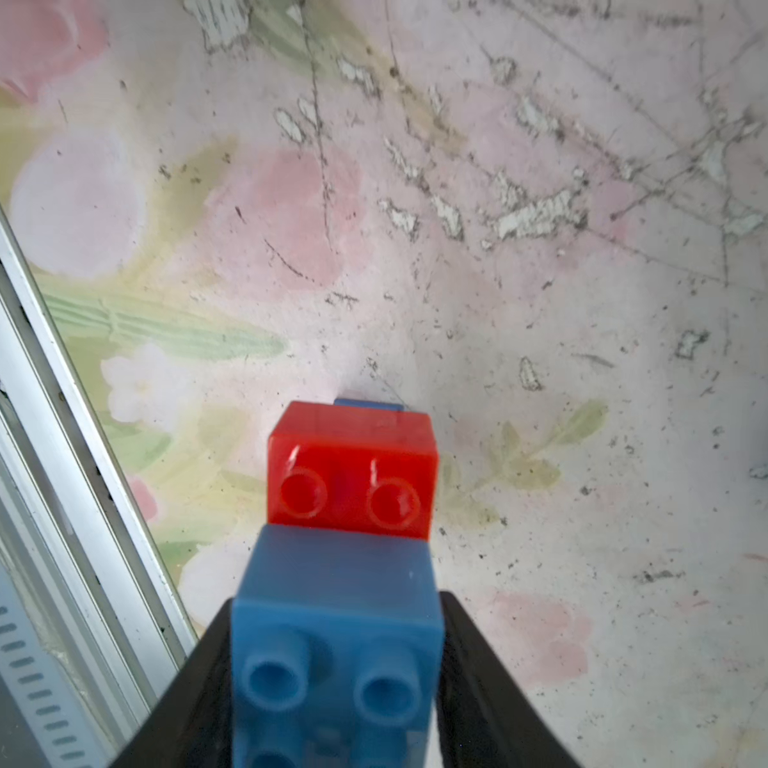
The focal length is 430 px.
What move do the gripper fingers need, in their own frame, to reach the blue brick located at (337, 609)? -> 0.0 cm to the right; 2.8 cm up; 1.8 cm back
From the wrist cam's point of view, where is the red toy block relative to the gripper's aim, horizontally and vertically? -> 0.2 cm to the right; 3.8 cm up
